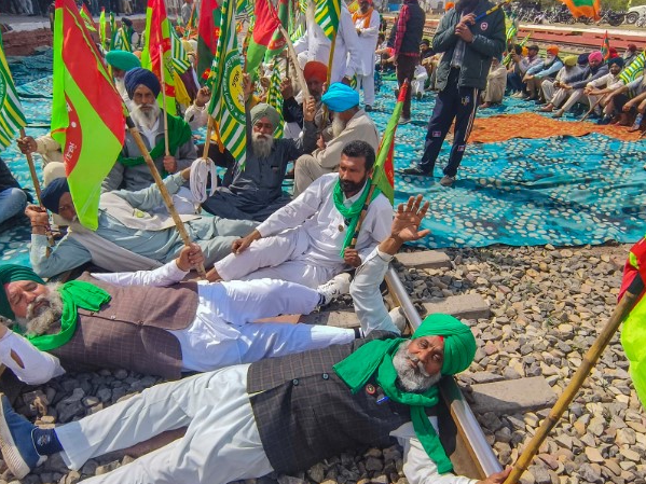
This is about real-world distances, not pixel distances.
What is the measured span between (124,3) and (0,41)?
85.4 ft

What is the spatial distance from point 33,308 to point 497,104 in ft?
35.4

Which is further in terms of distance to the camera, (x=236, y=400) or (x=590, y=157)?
(x=590, y=157)

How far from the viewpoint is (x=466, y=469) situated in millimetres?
2346

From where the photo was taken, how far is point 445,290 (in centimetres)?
399

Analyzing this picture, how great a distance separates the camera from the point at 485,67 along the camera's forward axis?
18.6ft

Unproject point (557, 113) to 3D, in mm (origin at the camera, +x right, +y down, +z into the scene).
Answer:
(4979, -2730, 10174)

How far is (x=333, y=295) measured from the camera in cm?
372

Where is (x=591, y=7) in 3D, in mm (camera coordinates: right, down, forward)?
(2854, -2498, 5059)

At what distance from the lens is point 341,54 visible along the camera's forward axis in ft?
25.3

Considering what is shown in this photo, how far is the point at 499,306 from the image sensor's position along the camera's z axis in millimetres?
3847

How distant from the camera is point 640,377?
58.5 inches

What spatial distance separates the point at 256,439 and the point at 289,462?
0.65 ft

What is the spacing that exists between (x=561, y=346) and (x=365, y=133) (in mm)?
2403

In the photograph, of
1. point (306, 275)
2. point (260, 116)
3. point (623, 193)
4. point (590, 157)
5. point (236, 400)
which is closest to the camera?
point (236, 400)

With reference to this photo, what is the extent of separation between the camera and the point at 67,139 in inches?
109

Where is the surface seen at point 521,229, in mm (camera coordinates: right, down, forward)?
(2148, -141, 5202)

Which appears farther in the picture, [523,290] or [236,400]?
[523,290]

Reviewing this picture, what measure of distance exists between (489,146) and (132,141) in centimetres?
550

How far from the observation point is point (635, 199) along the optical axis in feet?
19.3

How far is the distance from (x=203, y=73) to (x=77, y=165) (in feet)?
10.5

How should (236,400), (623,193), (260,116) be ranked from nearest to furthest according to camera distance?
(236,400)
(260,116)
(623,193)
